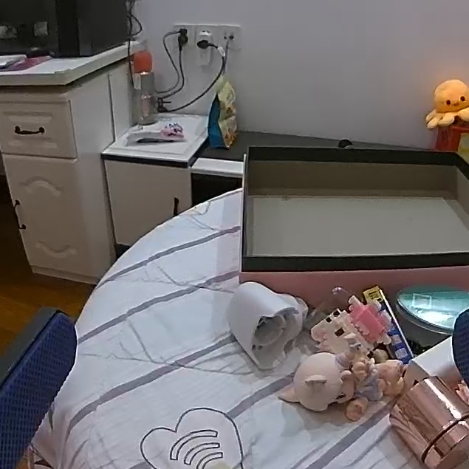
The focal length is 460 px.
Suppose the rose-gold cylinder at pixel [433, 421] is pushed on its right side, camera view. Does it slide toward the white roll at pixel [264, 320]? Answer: yes
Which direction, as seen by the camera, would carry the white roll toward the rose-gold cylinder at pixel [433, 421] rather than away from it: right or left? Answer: right
